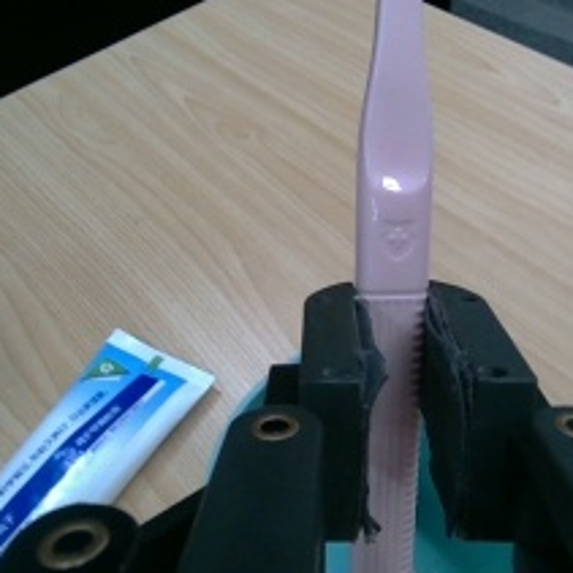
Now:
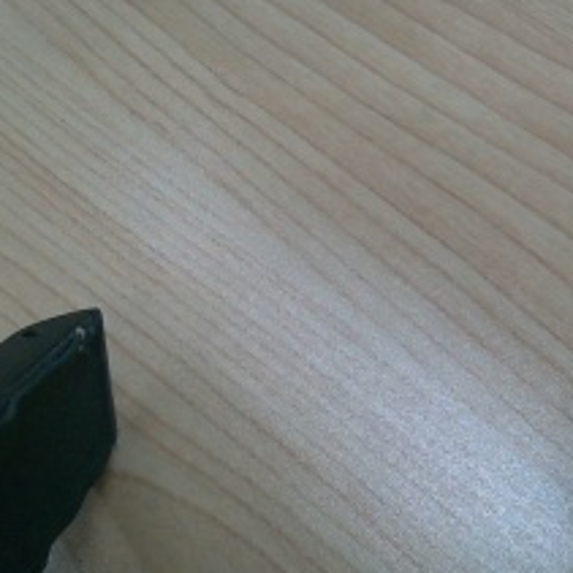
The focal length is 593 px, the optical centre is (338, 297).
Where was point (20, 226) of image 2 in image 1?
out of view
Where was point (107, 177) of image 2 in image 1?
out of view
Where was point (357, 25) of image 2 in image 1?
out of view
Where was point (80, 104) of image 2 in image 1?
out of view
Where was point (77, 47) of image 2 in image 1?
out of view
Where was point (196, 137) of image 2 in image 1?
out of view
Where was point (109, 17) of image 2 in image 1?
out of view
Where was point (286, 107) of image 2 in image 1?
out of view
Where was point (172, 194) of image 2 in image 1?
out of view
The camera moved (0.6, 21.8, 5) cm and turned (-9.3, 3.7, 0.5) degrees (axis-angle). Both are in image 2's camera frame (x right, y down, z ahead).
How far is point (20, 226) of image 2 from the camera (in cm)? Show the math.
Same point in image 1: out of view, so can't triangulate
Estimated depth: about 11.7 cm
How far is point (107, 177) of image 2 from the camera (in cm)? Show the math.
Same point in image 1: out of view, so can't triangulate
Estimated depth: about 12.2 cm
